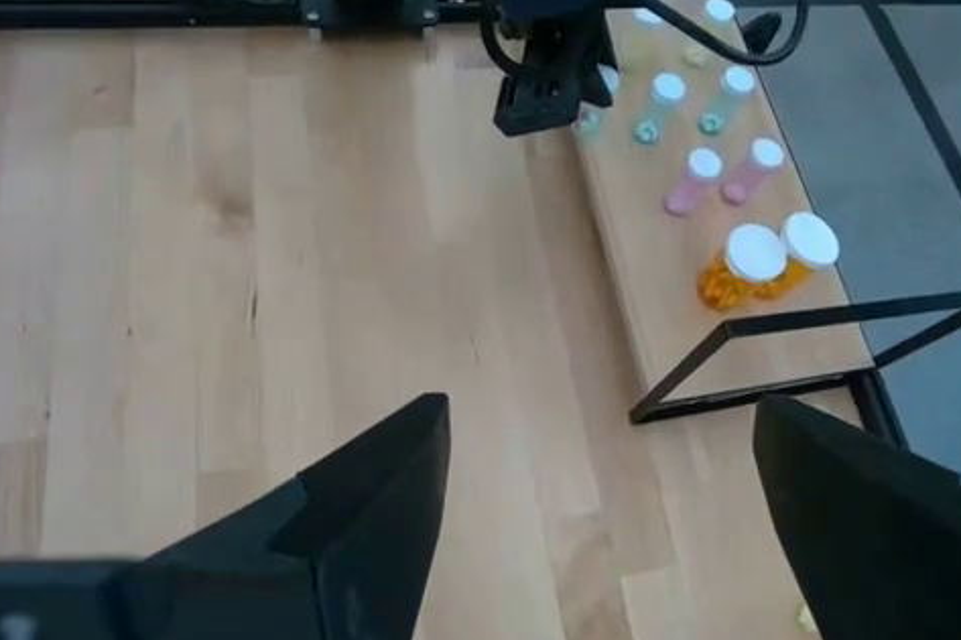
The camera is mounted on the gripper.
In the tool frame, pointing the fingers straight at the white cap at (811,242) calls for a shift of 19.3 centimetres right and 6.7 centimetres down.
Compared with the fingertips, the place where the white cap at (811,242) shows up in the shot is higher.
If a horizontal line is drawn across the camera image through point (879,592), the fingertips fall above it.
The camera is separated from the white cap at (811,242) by 48.0 centimetres.
